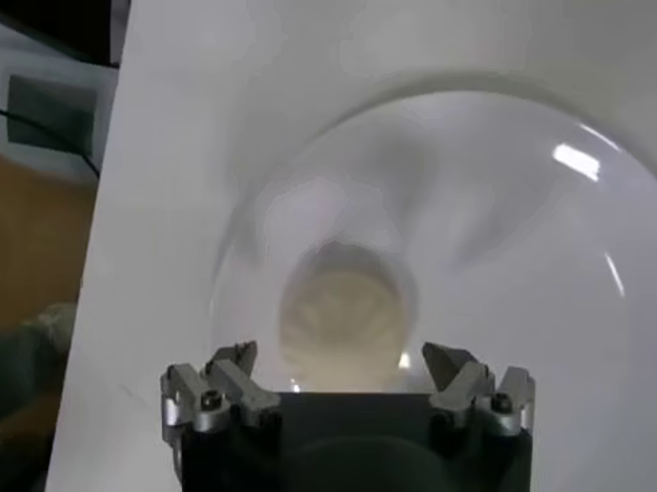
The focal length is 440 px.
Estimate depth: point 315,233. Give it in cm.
28.2 cm.

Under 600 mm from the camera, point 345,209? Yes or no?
Yes.

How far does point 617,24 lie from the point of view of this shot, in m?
0.290 m.

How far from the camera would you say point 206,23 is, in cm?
29.1 cm.

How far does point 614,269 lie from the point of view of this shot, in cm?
27.8 cm.

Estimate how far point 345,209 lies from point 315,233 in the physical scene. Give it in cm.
2.5 cm.

